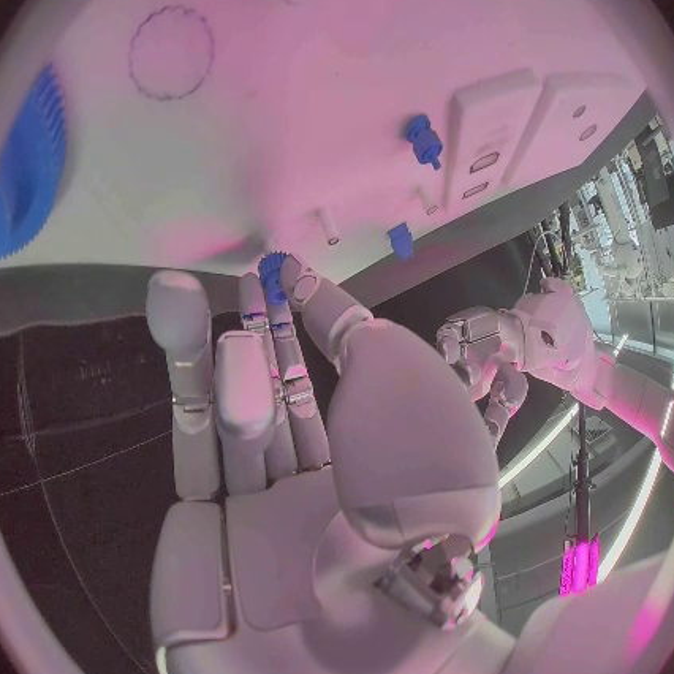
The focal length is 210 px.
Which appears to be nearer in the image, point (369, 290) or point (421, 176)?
point (421, 176)

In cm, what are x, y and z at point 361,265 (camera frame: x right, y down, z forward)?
(3.0, -7.1, 25.5)

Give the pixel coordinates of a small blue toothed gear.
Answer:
(272, 269)

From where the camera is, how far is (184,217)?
0.078 metres

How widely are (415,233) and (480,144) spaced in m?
0.127

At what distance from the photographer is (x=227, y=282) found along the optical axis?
6.09 inches

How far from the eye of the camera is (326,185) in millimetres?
105

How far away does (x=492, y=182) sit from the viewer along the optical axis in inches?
5.39

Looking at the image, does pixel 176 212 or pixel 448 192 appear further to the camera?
pixel 448 192

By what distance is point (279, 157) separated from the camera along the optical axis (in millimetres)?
76

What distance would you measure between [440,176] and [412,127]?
6.2 cm

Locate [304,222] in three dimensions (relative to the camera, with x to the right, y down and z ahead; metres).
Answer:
(-0.021, -0.059, 0.128)

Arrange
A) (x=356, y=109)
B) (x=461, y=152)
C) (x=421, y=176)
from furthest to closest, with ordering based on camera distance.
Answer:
(x=421, y=176) > (x=461, y=152) > (x=356, y=109)

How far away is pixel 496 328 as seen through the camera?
0.593 ft

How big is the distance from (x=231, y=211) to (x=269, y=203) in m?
0.020

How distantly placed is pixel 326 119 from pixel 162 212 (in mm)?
76

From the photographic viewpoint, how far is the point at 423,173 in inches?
4.75

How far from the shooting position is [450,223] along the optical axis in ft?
0.735
